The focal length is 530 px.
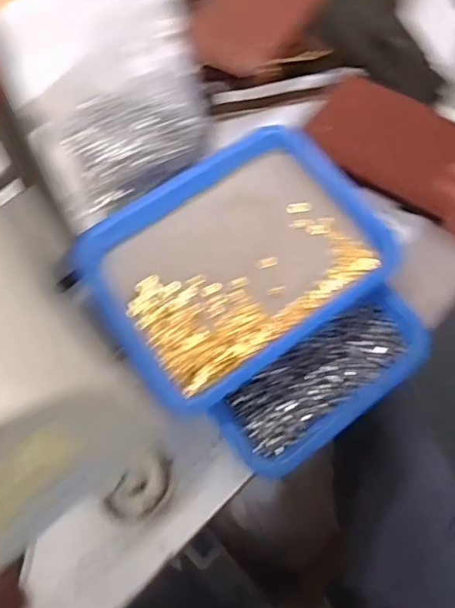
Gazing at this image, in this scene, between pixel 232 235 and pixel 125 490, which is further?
pixel 232 235

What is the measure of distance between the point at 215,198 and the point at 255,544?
0.62 metres

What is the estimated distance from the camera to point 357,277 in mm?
539

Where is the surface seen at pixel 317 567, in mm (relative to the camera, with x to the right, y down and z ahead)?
(144, 416, 872)

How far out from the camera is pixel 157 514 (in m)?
0.50

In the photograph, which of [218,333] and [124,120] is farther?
[124,120]

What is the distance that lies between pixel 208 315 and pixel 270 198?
0.15 meters

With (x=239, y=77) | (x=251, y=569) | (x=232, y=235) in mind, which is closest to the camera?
(x=232, y=235)

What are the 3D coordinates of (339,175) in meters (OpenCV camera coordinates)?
(0.121, -0.139, 0.560)

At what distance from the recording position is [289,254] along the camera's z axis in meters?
0.55

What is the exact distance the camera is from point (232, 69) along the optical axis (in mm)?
625

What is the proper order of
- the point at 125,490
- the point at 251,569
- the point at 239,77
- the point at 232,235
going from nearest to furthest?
the point at 125,490 → the point at 232,235 → the point at 239,77 → the point at 251,569

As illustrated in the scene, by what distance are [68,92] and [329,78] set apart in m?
0.32

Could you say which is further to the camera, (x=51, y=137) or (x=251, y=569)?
(x=251, y=569)

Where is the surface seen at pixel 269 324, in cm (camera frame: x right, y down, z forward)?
(4.2, 2.0, 53.2)

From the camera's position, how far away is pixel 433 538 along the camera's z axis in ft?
2.00

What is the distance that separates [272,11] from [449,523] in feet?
2.09

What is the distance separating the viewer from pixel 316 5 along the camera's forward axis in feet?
2.03

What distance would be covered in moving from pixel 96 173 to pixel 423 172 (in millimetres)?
364

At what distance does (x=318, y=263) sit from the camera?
546 millimetres

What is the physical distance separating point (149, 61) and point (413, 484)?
59.1 cm

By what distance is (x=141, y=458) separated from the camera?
0.49 m

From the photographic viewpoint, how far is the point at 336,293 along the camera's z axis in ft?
1.76
